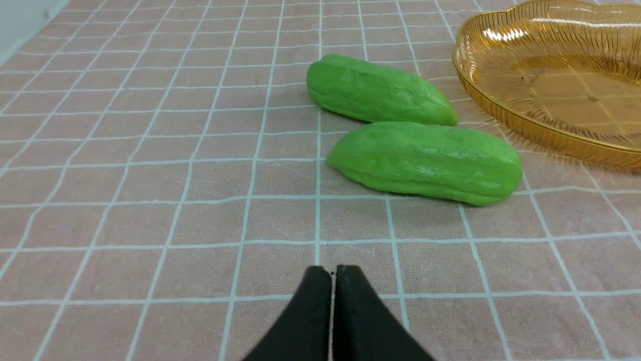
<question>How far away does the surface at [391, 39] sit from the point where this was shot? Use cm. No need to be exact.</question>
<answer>49</answer>
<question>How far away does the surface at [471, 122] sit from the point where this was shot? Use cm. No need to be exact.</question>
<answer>37</answer>
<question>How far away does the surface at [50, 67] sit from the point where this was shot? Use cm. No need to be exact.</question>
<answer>46</answer>
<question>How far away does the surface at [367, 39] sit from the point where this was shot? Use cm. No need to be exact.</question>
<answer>49</answer>
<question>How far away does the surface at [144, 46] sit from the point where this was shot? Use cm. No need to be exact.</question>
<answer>49</answer>
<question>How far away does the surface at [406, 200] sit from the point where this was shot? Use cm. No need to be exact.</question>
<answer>30</answer>
